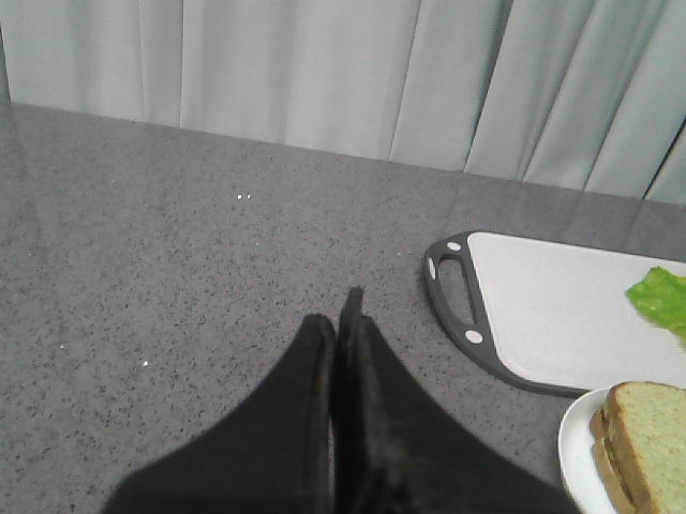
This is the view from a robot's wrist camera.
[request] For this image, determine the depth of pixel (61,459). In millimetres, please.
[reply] 333 millimetres
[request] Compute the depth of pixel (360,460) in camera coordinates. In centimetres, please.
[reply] 7.7 centimetres
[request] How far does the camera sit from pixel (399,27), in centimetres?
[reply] 69.4 centimetres
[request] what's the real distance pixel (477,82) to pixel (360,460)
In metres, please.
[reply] 0.719 metres
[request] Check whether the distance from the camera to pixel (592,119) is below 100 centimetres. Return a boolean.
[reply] true
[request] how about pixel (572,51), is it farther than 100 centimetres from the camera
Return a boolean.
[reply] false
